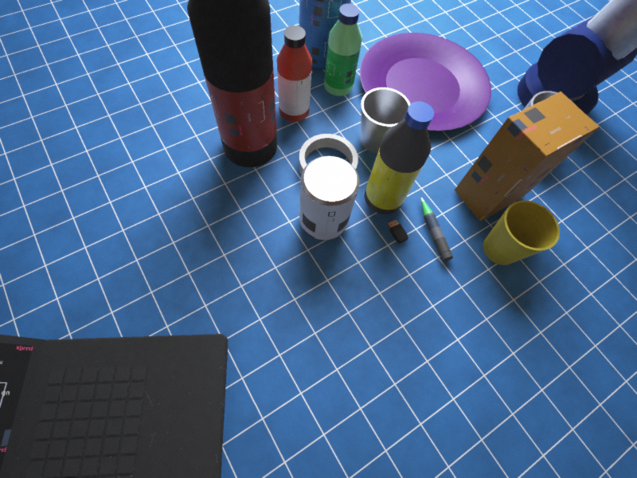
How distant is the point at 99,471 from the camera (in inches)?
15.94

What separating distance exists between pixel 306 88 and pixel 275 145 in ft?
0.33

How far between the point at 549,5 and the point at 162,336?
101.6 cm

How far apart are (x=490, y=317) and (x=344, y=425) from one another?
0.811ft

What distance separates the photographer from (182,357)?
18.06 inches

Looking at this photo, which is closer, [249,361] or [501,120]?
[249,361]

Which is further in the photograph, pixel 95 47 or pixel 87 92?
pixel 95 47

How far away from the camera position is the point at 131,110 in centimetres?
62.7

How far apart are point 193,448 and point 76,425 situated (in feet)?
0.45

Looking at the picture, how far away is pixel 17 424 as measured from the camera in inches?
16.31

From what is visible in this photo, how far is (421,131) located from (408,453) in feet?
1.25

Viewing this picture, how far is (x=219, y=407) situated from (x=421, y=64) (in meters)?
0.68

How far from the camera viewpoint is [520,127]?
44.6 centimetres

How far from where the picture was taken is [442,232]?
552 millimetres

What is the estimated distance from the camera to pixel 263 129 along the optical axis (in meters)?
0.53

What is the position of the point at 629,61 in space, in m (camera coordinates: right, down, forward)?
(0.507, -0.289, 0.607)

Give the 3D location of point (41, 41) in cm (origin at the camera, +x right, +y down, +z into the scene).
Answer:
(-50.6, -36.1, 67.9)

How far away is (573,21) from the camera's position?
31.71 inches

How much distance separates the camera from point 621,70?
2.458 feet

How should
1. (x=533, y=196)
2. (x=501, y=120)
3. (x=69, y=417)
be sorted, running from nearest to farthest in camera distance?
(x=69, y=417), (x=533, y=196), (x=501, y=120)

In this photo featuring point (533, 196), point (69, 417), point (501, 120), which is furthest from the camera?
point (501, 120)

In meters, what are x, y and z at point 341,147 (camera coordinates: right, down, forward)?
(0.038, -0.149, 0.610)
